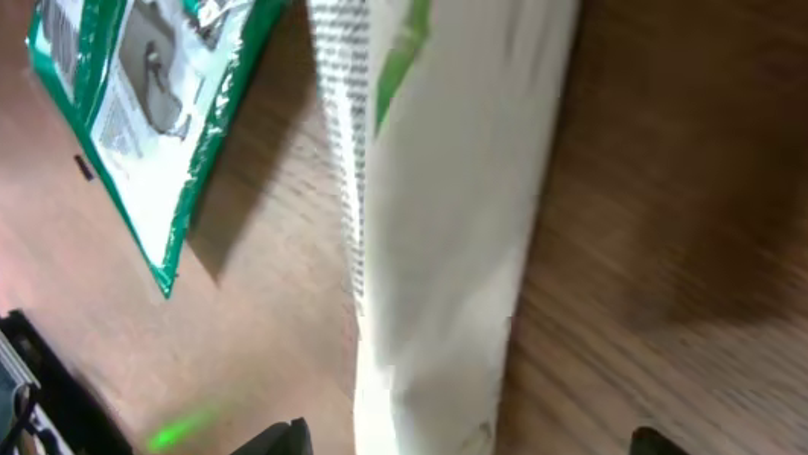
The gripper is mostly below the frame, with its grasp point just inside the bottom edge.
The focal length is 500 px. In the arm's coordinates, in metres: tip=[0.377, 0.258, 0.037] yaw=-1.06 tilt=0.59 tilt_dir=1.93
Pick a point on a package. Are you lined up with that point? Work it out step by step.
Package: pixel (440, 69)
Going straight down, the gripper lands at: (556, 354)
Offset right in the image ≈ -0.004 m
Offset up in the image ≈ 0.069 m
Image right, in the arm's axes = (cos(yaw), sin(yaw)) = (cos(-1.06), sin(-1.06)) = (0.489, -0.872)
Image up, in the arm's axes = (-sin(yaw), cos(yaw)) = (0.872, 0.489)
Move = offset right × image right + offset up × image up = -0.004 × (0.489, -0.872) + 0.069 × (0.872, 0.489) = (0.058, 0.037) m
Target = tip + move = (0.377, 0.258) + (0.058, 0.037) = (0.435, 0.295) m
Distance to move = √(0.058² + 0.037²) = 0.069 m
Lined up (within 0.02 m)? 0.069 ≥ 0.02, so no
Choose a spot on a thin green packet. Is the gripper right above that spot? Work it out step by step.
Thin green packet: pixel (143, 63)
Going straight down, the gripper lands at: (556, 354)
Offset right in the image ≈ -0.154 m
Offset up in the image ≈ 0.076 m
Image right, in the arm's axes = (cos(yaw), sin(yaw)) = (cos(-1.06), sin(-1.06)) = (0.489, -0.872)
Image up, in the arm's axes = (-sin(yaw), cos(yaw)) = (0.872, 0.489)
Move = offset right × image right + offset up × image up = -0.154 × (0.489, -0.872) + 0.076 × (0.872, 0.489) = (-0.009, 0.171) m
Target = tip + move = (0.377, 0.258) + (-0.009, 0.171) = (0.368, 0.429) m
Distance to move = √((-0.009)² + 0.171²) = 0.171 m
Lined up (within 0.02 m)? 0.171 ≥ 0.02, so no
